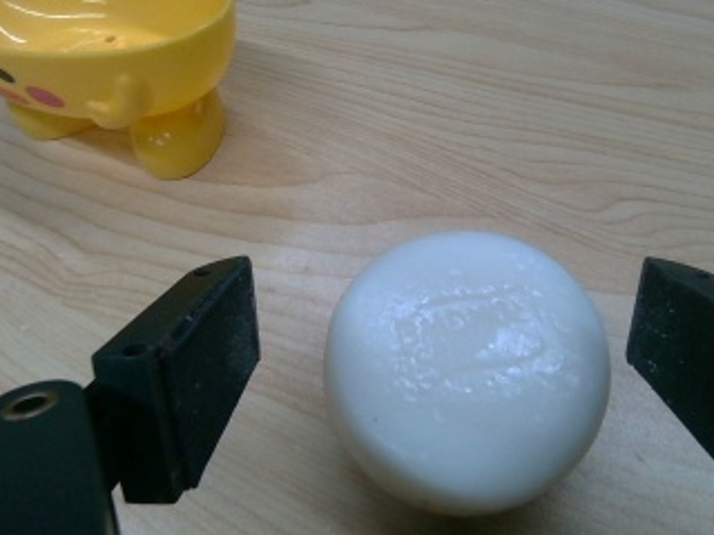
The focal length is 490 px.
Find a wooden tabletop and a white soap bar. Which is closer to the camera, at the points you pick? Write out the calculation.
Wooden tabletop: at (621, 134), depth ~ 18.8 cm
White soap bar: at (467, 368), depth ~ 10.2 cm
Compare the depths: 10.2 < 18.8
Closer: white soap bar
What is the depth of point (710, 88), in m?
0.20
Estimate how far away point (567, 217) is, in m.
0.17
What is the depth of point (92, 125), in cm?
19.6
